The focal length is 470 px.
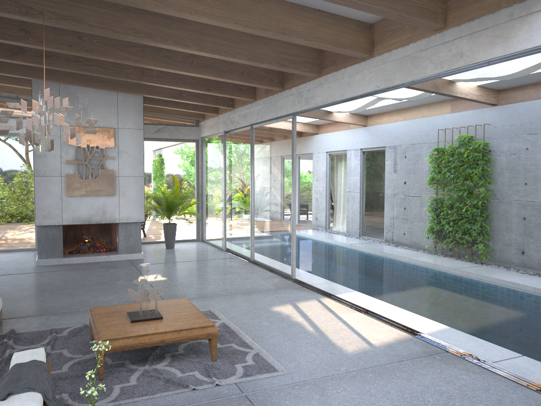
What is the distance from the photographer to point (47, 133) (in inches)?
155

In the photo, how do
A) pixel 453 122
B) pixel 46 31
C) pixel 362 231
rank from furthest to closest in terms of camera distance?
pixel 362 231 → pixel 453 122 → pixel 46 31

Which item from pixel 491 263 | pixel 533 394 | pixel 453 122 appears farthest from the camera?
pixel 453 122

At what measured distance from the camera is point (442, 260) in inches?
377

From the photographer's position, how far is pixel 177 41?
18.8ft

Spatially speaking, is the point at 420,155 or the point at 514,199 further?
the point at 420,155

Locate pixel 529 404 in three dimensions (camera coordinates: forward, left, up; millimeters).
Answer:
(3546, -1957, -1525)

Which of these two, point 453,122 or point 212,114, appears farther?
point 212,114

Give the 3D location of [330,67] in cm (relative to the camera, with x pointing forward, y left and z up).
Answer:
(633, -82, 183)

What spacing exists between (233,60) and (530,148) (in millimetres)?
5654

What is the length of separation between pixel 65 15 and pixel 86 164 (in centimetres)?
442

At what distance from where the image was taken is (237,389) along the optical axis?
149 inches

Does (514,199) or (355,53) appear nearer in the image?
(355,53)

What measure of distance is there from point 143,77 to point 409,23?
4.89 metres

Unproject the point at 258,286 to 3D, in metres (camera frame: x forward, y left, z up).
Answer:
(7.32, 0.19, -1.31)

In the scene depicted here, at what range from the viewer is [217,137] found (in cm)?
1109

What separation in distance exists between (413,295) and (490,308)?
107cm

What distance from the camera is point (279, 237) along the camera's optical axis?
27.2ft

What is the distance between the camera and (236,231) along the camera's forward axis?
33.8 ft

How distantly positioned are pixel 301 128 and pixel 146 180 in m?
5.52

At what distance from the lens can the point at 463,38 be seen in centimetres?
430

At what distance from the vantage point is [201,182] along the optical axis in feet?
40.6

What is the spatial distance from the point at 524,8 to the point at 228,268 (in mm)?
6378
